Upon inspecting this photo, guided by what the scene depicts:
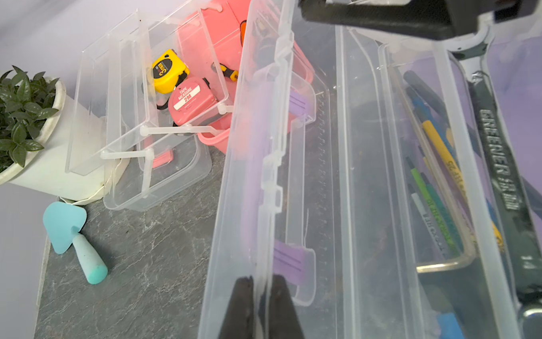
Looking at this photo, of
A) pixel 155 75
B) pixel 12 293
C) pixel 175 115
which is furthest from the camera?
pixel 12 293

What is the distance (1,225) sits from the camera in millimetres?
458

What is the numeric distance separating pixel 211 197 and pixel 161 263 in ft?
0.34

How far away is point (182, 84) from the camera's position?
1.110ft

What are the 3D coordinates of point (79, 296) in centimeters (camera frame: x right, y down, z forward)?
(-28.4, 17.3, 39.6)

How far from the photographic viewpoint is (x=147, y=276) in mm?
367

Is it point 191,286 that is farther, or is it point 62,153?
point 62,153

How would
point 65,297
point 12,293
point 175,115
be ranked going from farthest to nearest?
point 12,293
point 65,297
point 175,115

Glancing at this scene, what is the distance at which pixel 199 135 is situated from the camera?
0.33m

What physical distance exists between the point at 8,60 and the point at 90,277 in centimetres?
44.1

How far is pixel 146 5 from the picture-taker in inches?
18.15

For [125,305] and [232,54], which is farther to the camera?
[232,54]

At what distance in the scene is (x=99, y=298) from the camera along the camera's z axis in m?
0.38

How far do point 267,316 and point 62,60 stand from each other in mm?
638

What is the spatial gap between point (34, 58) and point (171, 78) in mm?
367

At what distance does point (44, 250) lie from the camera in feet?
1.67

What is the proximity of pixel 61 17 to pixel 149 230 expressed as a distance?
1.319ft

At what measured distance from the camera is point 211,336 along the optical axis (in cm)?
9.4

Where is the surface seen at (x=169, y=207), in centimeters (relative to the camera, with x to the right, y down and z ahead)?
(-15.2, 5.1, 39.6)

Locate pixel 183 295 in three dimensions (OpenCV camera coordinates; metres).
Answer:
(-0.109, 0.143, 0.340)

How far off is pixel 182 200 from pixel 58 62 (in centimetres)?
40.1

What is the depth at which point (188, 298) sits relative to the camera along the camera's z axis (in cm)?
33.7

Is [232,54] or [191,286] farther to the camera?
[232,54]
